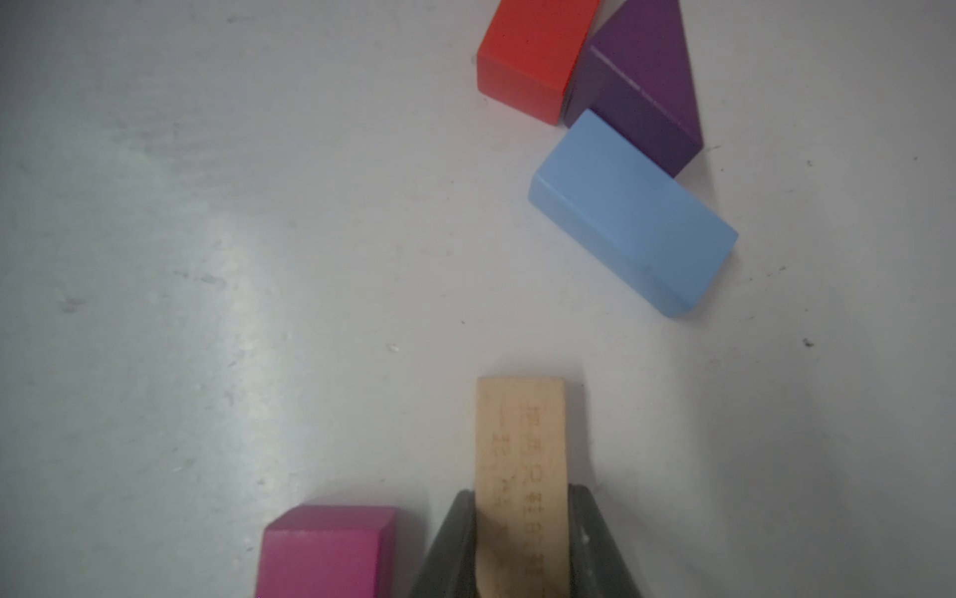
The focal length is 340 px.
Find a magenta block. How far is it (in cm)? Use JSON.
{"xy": [632, 81], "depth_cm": 9.0}
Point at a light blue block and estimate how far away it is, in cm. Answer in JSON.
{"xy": [609, 196], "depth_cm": 9.7}
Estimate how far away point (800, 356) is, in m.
0.11
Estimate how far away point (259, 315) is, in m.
0.10
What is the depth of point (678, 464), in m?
0.10
